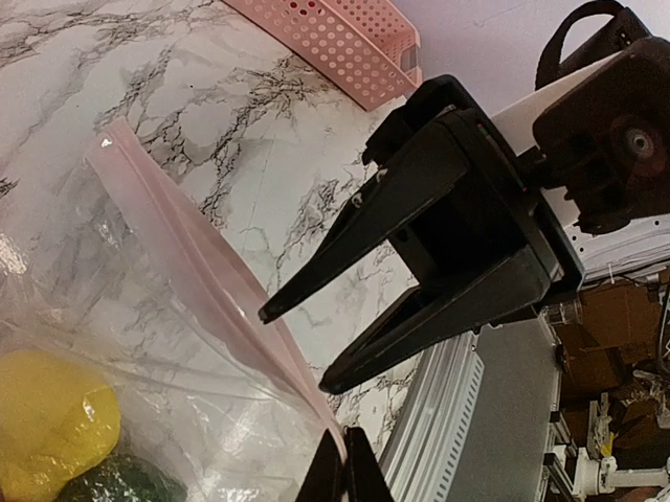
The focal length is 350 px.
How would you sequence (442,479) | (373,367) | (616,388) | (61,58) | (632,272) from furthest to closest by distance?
1. (616,388)
2. (632,272)
3. (442,479)
4. (61,58)
5. (373,367)

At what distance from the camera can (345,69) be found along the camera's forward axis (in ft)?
1.328

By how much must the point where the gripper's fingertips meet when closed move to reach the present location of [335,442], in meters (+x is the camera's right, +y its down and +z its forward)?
(-0.003, -0.007, -0.013)

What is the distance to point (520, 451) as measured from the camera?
0.528 m

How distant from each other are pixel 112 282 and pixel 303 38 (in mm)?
347

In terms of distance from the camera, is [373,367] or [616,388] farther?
[616,388]

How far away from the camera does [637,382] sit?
214.8 centimetres

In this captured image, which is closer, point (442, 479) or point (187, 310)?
point (187, 310)

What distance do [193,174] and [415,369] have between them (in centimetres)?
30.4

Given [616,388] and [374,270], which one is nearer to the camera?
[374,270]

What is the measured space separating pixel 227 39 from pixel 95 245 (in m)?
0.268

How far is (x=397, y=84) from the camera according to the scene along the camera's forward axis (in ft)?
1.356

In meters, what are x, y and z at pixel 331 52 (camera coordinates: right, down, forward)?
(-0.013, -0.253, 0.386)

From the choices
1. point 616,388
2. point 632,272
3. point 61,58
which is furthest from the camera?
point 616,388

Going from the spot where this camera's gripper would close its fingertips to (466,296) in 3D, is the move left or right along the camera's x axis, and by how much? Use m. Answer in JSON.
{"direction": "right", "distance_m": 0.038}

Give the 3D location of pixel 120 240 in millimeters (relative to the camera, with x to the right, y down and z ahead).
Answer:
(-150, -12, 207)

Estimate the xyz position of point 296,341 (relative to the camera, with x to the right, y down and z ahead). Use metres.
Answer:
(-0.037, 0.069, 0.286)

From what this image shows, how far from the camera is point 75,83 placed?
20.1 centimetres

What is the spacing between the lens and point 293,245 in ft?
1.028

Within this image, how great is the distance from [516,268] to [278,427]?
215 mm

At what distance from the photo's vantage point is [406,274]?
0.418 m

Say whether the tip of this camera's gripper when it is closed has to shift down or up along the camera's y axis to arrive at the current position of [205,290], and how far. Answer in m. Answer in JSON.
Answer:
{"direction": "up", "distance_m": 0.030}

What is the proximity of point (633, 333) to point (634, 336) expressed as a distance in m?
0.046

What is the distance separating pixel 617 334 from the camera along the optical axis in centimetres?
198.0

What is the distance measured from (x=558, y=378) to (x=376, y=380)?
71.9 cm

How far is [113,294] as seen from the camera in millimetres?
196

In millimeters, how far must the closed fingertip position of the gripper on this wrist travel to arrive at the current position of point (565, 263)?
106
